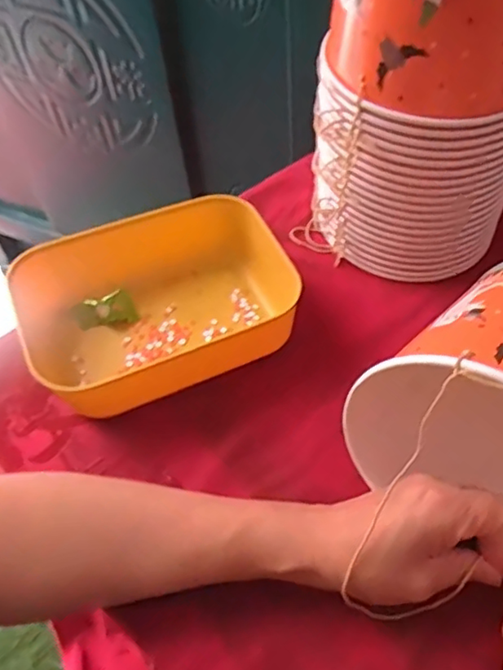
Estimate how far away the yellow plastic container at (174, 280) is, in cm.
44.0
